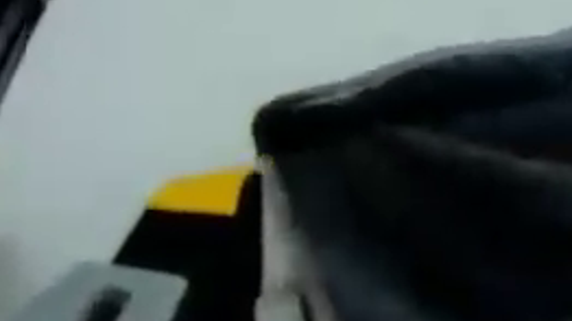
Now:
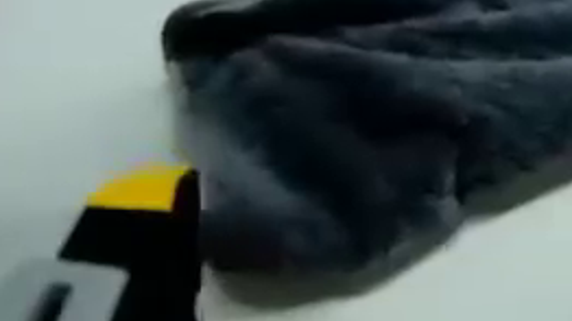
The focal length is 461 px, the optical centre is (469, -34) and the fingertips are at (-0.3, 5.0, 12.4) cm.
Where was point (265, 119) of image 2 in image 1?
[382, 231]
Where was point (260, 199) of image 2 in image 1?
out of view
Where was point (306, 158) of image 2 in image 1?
[430, 274]
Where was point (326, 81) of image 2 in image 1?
[446, 184]
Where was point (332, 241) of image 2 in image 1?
out of view
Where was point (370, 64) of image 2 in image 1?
[493, 163]
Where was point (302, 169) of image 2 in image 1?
[427, 288]
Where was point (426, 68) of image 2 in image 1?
[556, 165]
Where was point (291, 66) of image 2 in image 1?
[405, 167]
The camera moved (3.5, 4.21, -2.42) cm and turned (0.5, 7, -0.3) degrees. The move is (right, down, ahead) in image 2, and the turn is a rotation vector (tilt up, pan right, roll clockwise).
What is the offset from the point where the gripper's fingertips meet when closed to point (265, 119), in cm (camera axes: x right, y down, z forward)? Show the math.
Match in image 1: (382, 231)
Lens distortion: too large to triangulate
Depth by eye ~ 17.8 cm
Right of the camera ~ -8.9 cm
Down from the camera ~ 6.6 cm
Offset = (right, down, depth) - fingertips = (-8.9, 6.6, 17.8) - (-0.3, 5.0, 12.4) = (-8.6, 1.6, 5.4) cm
Between the fingers? no
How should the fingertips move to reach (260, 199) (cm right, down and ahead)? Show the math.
Match in image 1: out of view, so can't triangulate
Depth by eye ~ 13.7 cm
Right of the camera ~ -7.5 cm
Down from the camera ~ 8.3 cm
Offset = (right, down, depth) - fingertips = (-7.5, 8.3, 13.7) - (-0.3, 5.0, 12.4) = (-7.2, 3.3, 1.3) cm
Between the fingers? no
